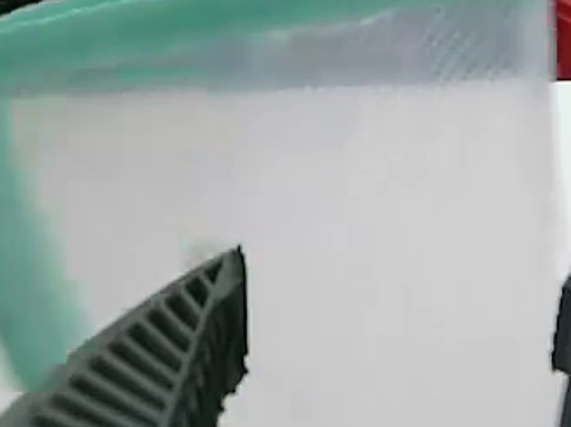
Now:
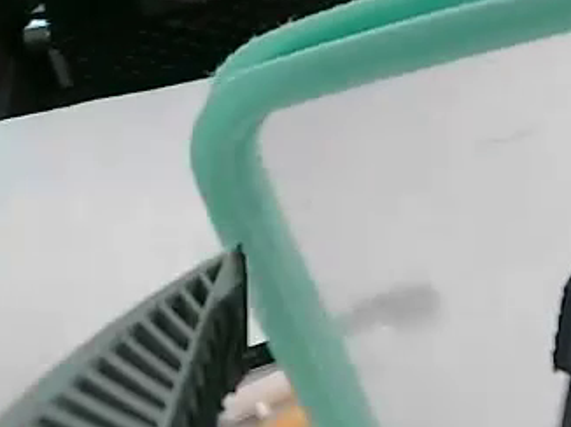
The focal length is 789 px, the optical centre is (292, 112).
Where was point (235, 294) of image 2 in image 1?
on the gripper
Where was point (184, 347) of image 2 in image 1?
on the gripper
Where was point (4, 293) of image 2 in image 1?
out of view
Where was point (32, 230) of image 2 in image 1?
out of view
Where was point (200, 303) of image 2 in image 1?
on the gripper
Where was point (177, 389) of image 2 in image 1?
on the gripper
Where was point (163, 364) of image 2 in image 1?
on the gripper
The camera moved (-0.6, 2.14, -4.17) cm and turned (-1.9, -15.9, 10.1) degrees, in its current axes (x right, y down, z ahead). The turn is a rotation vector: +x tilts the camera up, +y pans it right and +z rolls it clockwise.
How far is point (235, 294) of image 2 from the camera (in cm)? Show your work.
Same point in image 1: it moves with the camera, so can't triangulate
Depth ≈ 12.3 cm
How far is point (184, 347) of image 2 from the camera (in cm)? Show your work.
Same point in image 1: it moves with the camera, so can't triangulate
Depth ≈ 10.9 cm
